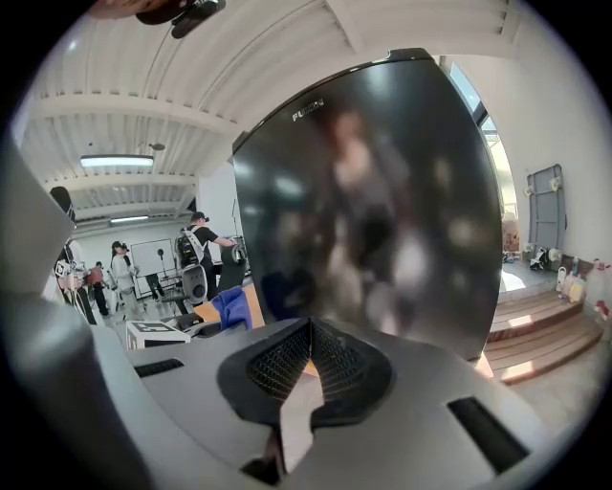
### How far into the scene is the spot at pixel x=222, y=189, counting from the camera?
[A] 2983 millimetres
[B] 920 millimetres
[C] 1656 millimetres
A

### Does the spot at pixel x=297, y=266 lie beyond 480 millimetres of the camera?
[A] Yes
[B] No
B

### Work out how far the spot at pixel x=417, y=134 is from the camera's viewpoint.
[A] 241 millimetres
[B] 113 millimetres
B

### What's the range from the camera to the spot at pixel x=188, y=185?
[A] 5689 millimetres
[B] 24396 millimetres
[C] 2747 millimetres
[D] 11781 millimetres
C

